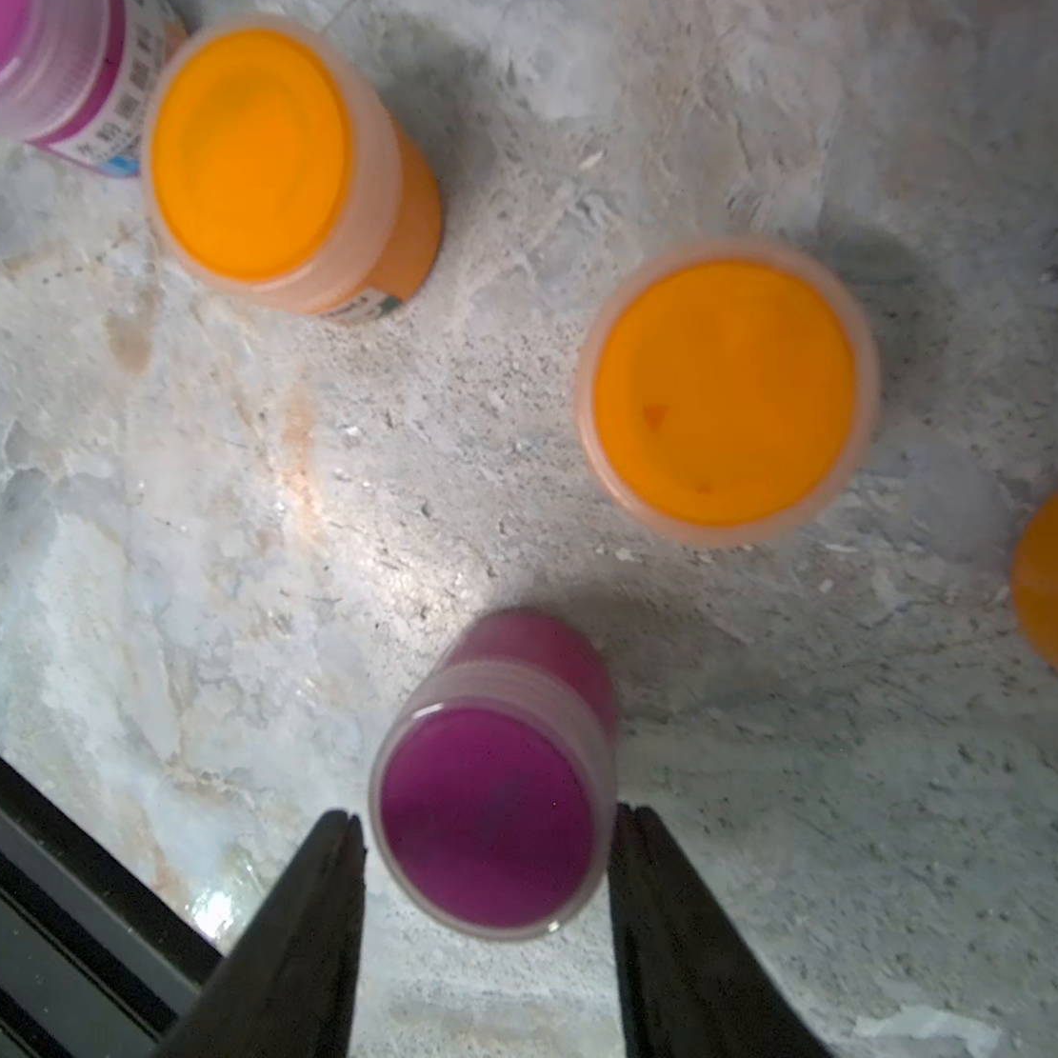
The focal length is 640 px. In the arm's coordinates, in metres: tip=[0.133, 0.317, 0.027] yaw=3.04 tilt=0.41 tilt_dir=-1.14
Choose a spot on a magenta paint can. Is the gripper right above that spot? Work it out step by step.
Magenta paint can: at (24, 28)
Spot straight below the gripper: (476, 845)
Offset right in the picture ~ -0.065 m
Offset up in the picture ~ 0.110 m
Picture right, in the arm's axes = (cos(yaw), sin(yaw)) = (cos(3.04), sin(3.04)) = (-0.995, 0.101)
Picture up, in the arm's axes = (-sin(yaw), cos(yaw)) = (-0.101, -0.995)
Move = offset right * picture right + offset up * picture up = -0.065 * (-0.995, 0.101) + 0.110 * (-0.101, -0.995) = (0.054, -0.116) m
Goal = tip + move = (0.133, 0.317) + (0.054, -0.116) = (0.187, 0.201) m
Distance to move = sqrt(0.054**2 + (-0.116)**2) = 0.128 m
Lined up (within 0.02 m)? 0.128 >= 0.02, so no
